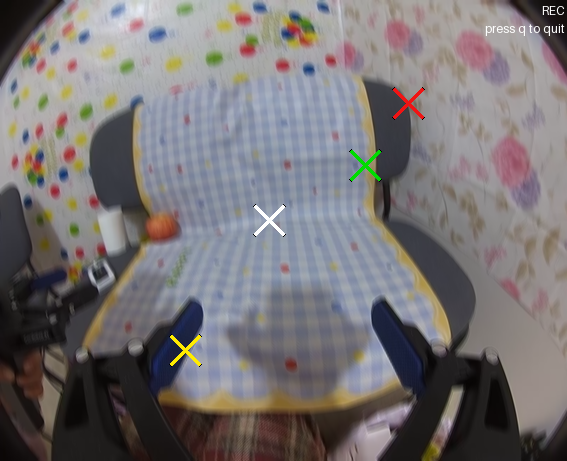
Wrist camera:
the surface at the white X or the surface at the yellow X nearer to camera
surface at the yellow X

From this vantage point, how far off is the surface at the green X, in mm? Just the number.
471

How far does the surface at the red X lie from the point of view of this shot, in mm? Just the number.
460

